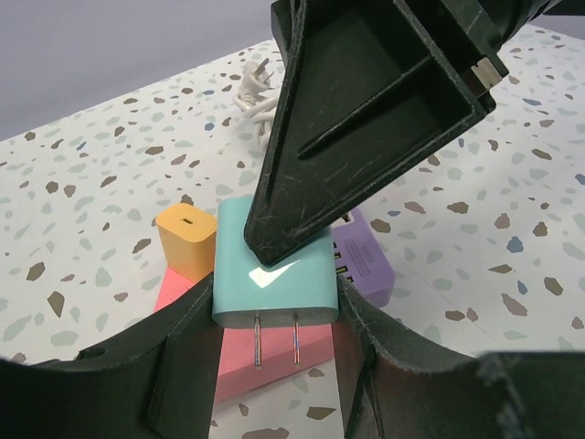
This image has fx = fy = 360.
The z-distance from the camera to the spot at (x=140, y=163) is 39.6 cm.
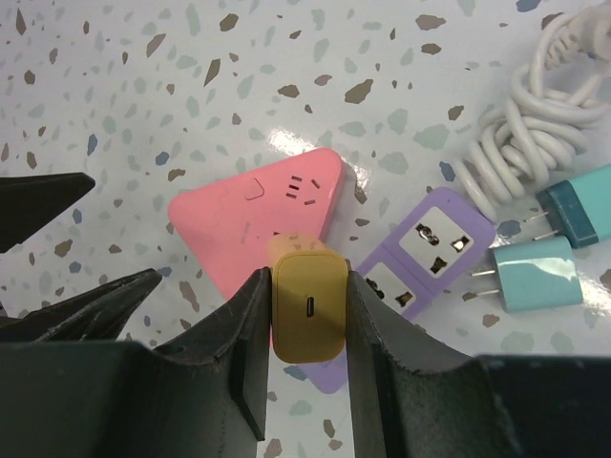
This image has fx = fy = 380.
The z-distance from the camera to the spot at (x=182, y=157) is 33.7 cm.
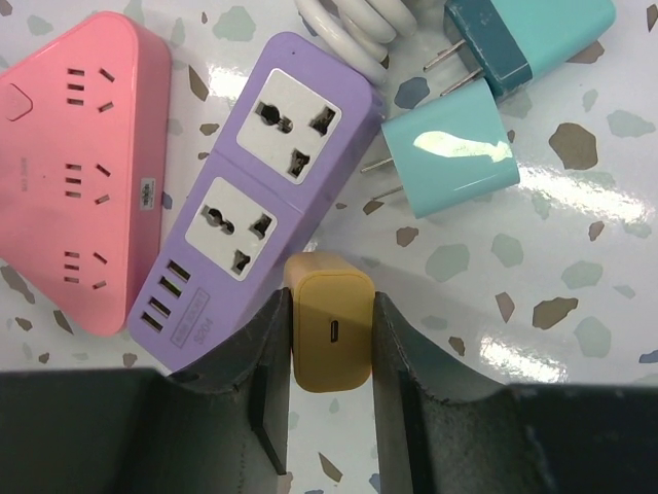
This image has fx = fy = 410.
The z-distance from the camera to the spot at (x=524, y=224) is 17.4 cm.
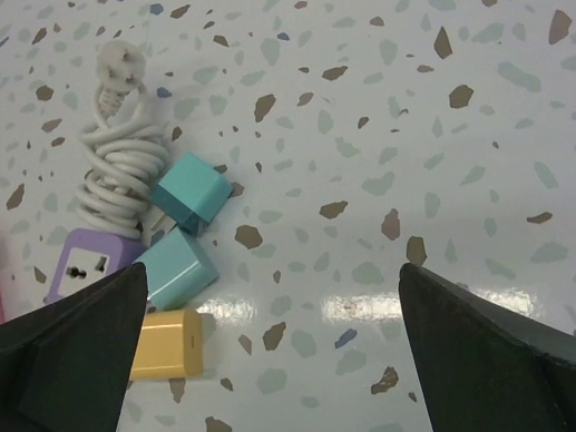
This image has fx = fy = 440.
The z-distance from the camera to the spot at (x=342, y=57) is 33.3 cm.
